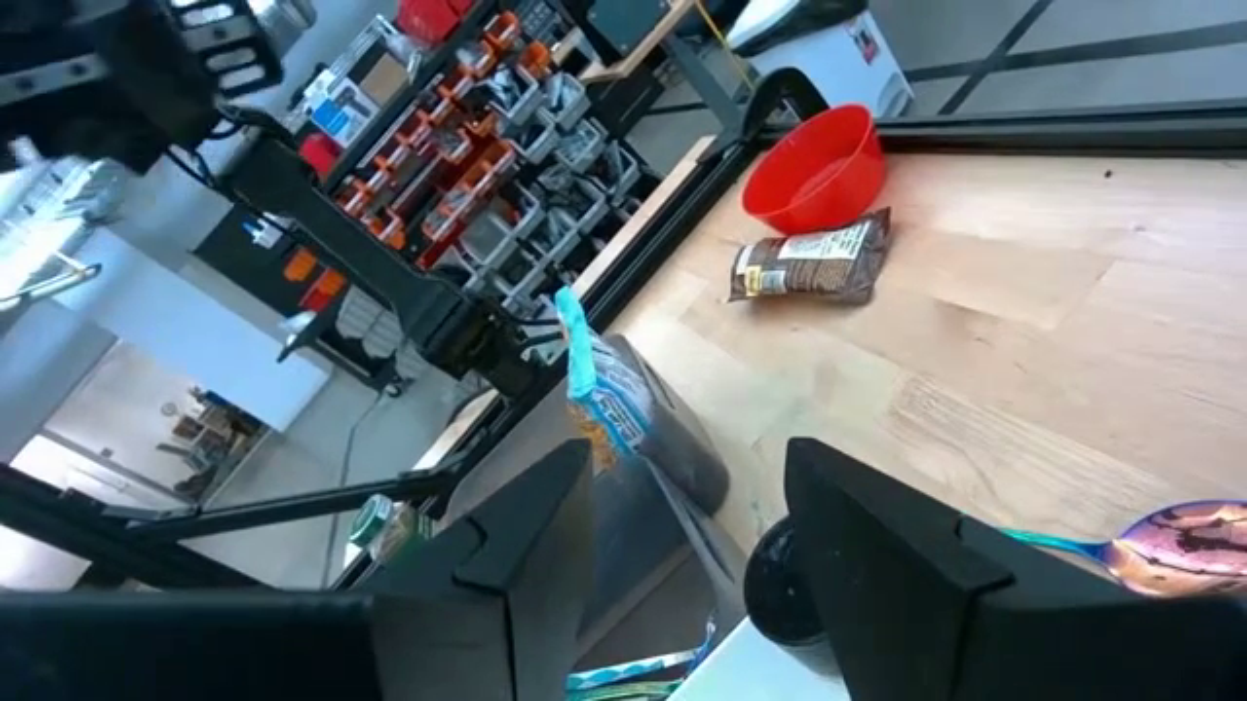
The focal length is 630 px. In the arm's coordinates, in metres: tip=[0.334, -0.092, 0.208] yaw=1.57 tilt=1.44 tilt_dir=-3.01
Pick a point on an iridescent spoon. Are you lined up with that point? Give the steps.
Iridescent spoon: pixel (1175, 555)
Where the gripper would land if lowered straight down: below the picture
Gap right in the picture ≈ 0.060 m
Gap up in the picture ≈ 0.059 m
Picture right, in the arm's axes = (cos(yaw), sin(yaw)) = (cos(1.57), sin(1.57)) = (0.001, 1.000)
Picture up, in the arm's axes = (-sin(yaw), cos(yaw)) = (-1.000, 0.001)
Move = gap right × picture right + gap up × picture up = 0.060 × (0.001, 1.000) + 0.059 × (-1.000, 0.001) = (-0.059, 0.060) m
New position = tip + move = (0.334, -0.092) + (-0.059, 0.060) = (0.275, -0.032) m
Distance to move = √((-0.059)² + 0.060²) = 0.084 m
Lined up (within 0.02 m)? 0.084 ≥ 0.02, so no
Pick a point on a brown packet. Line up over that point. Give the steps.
Brown packet: pixel (825, 263)
Where the gripper would land if lowered straight down: below the picture
Gap right in the picture ≈ 0.021 m
Gap up in the picture ≈ 0.332 m
Picture right, in the arm's axes = (cos(yaw), sin(yaw)) = (cos(1.57), sin(1.57)) = (0.001, 1.000)
Picture up, in the arm's axes = (-sin(yaw), cos(yaw)) = (-1.000, 0.001)
Move = gap right × picture right + gap up × picture up = 0.021 × (0.001, 1.000) + 0.332 × (-1.000, 0.001) = (-0.332, 0.021) m
New position = tip + move = (0.334, -0.092) + (-0.332, 0.021) = (0.002, -0.071) m
Distance to move = √((-0.332)² + 0.021²) = 0.333 m
Already lined up (within 0.02 m)? 0.333 ≥ 0.02, so no
